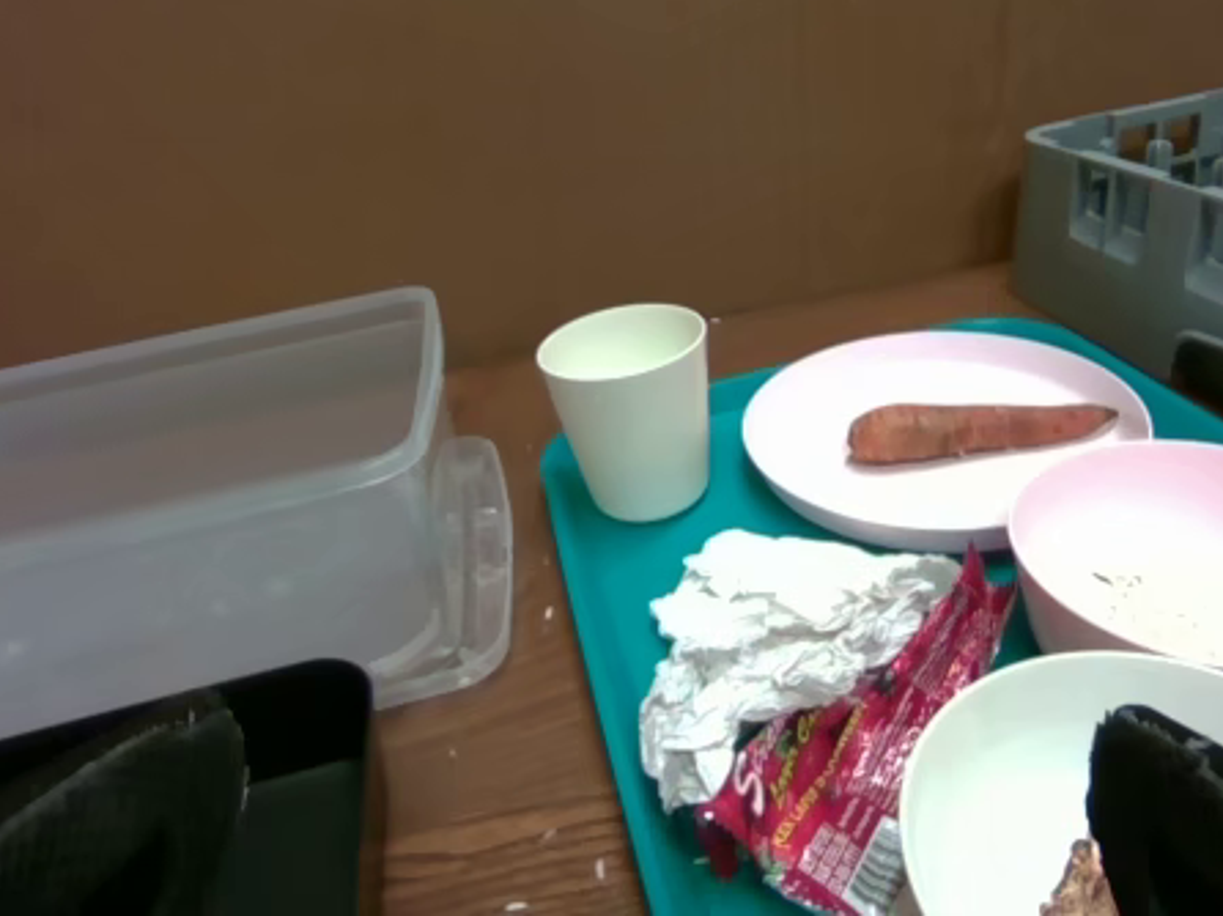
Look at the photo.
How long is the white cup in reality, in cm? 10
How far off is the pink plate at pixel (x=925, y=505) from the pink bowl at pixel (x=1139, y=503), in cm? 9
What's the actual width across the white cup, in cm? 6
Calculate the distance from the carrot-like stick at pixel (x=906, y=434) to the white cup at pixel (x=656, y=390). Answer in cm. 12
